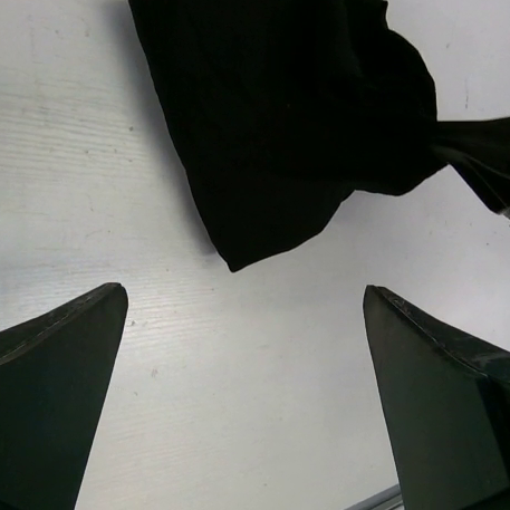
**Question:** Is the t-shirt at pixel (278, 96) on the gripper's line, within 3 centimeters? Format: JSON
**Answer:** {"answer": false}

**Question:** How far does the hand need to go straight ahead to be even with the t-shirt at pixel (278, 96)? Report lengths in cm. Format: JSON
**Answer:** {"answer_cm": 21.7}

